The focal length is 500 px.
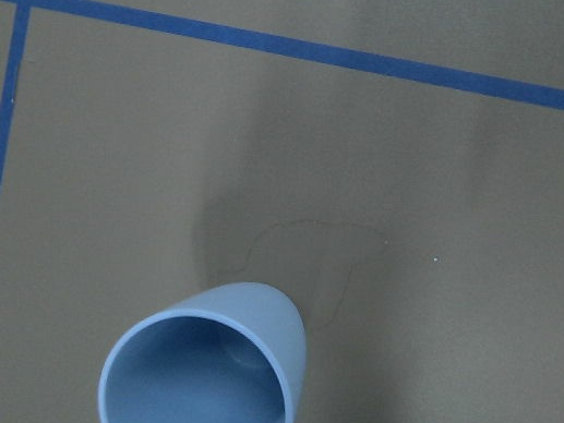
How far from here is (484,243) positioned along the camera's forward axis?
0.273 metres

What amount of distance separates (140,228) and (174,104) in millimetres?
78

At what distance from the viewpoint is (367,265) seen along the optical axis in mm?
286

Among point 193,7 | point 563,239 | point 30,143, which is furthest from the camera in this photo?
point 30,143

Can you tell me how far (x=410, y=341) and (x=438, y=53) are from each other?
161 mm

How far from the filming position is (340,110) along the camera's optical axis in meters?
0.282

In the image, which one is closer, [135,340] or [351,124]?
[135,340]

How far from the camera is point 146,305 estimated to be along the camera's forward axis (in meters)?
0.315

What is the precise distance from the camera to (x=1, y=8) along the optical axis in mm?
318

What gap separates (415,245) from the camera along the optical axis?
0.280 metres

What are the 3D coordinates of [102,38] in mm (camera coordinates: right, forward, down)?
(-108, 306, -104)

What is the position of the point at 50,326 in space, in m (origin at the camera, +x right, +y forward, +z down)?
(-0.149, 0.329, 0.074)

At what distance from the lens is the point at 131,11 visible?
0.301 metres

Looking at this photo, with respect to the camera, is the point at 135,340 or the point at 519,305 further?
the point at 519,305

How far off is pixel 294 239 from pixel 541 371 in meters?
0.155

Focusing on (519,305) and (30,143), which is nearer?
(519,305)

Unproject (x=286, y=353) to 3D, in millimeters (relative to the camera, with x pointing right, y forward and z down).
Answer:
(2, 210, 59)

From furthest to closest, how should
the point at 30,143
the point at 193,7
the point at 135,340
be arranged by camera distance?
the point at 30,143 → the point at 193,7 → the point at 135,340

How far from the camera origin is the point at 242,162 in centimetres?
29.5

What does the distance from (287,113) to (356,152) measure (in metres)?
0.045

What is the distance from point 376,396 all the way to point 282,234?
10.9 centimetres

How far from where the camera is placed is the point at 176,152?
30.2cm

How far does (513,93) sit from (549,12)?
0.044 m
